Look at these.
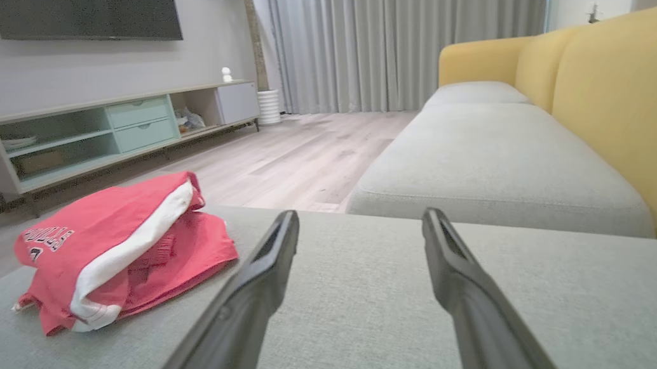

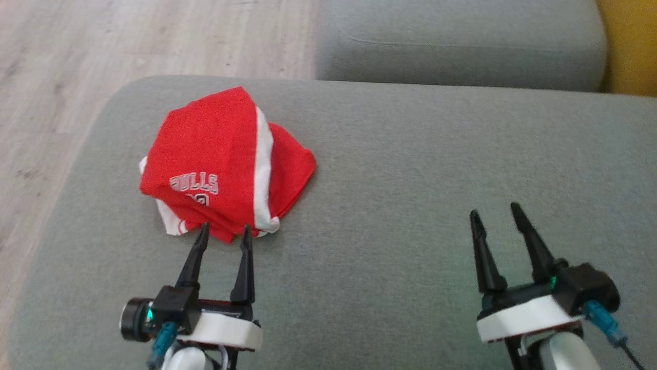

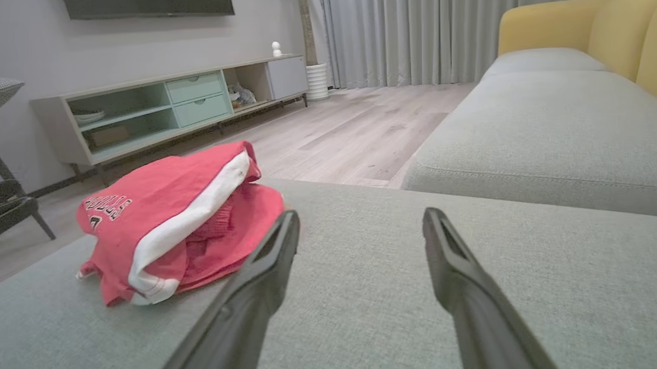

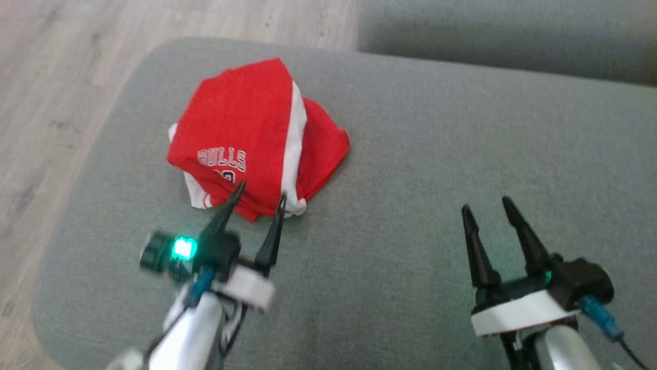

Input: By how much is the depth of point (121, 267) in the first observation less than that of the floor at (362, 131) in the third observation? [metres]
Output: 1.78 meters
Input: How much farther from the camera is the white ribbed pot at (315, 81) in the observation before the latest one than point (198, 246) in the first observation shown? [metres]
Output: 2.88 meters
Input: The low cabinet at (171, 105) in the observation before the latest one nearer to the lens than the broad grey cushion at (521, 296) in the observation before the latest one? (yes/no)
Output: no
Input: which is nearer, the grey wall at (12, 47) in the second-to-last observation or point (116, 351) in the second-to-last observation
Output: point (116, 351) in the second-to-last observation
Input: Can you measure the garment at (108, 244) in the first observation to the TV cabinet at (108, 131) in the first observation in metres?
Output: 1.99 meters
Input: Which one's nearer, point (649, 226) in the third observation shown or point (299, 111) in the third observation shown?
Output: point (649, 226) in the third observation shown
